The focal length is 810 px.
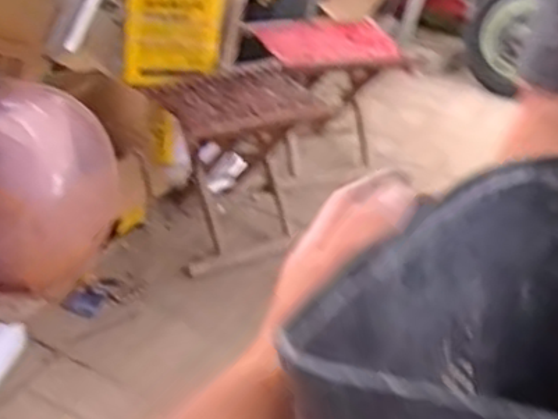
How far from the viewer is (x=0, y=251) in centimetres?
131.9

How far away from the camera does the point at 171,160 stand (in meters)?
1.784

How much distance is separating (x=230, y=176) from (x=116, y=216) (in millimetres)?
289

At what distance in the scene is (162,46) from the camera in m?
1.630

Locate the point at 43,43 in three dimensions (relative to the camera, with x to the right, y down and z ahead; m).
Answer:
(-0.449, -0.313, 1.531)

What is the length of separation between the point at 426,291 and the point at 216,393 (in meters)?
0.127

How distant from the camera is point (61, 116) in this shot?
1401mm

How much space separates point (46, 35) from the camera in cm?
151.8

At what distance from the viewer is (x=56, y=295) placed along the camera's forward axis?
4.612 feet

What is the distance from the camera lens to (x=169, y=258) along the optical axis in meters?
1.519

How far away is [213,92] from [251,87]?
7.3 centimetres

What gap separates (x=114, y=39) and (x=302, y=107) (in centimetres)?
51.4

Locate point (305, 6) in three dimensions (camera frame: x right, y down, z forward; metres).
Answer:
(0.055, -0.479, 2.009)

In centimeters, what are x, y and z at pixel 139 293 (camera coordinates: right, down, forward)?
(-25.2, 15.0, 143.2)

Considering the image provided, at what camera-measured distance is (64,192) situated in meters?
1.375

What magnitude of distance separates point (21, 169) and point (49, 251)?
0.151 meters

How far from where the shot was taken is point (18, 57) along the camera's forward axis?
4.857ft
